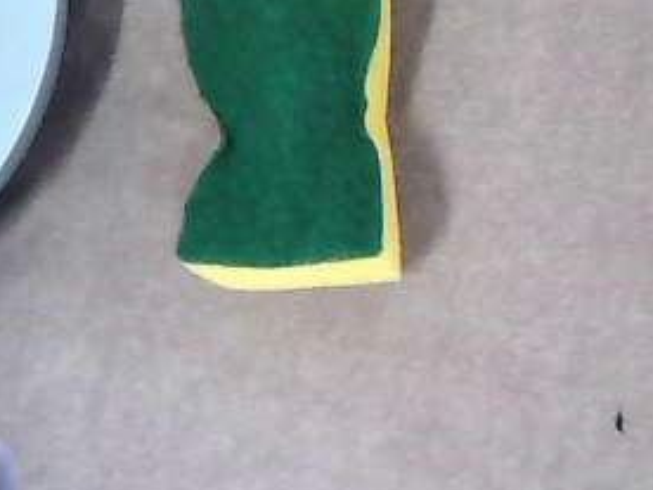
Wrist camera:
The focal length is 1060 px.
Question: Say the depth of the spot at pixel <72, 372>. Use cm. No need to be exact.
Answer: 37

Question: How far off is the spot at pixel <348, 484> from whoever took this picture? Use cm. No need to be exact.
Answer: 33

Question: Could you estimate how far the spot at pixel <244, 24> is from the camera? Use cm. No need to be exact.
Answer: 33

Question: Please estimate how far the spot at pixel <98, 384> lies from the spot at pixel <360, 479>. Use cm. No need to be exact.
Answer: 10

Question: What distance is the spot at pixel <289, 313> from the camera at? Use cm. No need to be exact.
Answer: 35

